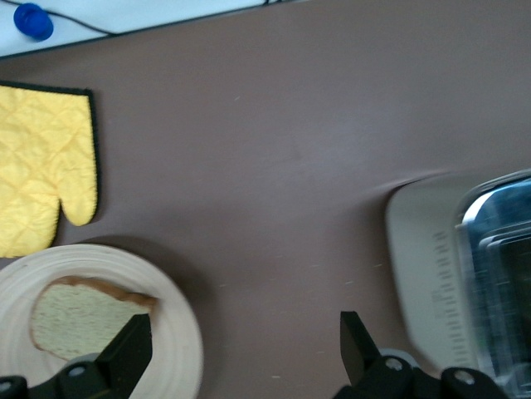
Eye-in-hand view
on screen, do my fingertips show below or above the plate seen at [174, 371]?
In the photo, the fingertips are above the plate seen at [174, 371].

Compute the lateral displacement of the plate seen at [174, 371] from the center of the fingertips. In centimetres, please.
About 11.2 centimetres left.

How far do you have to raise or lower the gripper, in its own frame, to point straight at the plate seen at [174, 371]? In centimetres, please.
Go 20.0 centimetres down.

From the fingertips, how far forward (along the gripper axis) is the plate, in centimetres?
Around 24.5 centimetres forward.

